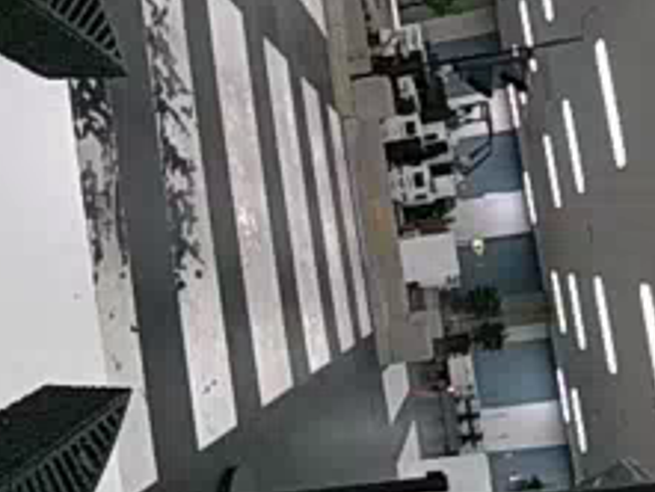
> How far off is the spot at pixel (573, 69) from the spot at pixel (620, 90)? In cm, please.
I'd say 188.5 cm.
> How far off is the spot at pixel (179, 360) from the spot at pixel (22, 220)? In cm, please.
I'd say 194.3 cm.
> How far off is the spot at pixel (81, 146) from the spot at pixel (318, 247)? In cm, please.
I'd say 291.3 cm.
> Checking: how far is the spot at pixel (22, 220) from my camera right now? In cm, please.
The camera is 58.5 cm from the spot at pixel (22, 220).
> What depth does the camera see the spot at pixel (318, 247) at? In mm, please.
About 4841 mm from the camera.
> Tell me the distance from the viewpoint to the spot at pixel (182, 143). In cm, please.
The camera is 275.9 cm from the spot at pixel (182, 143).
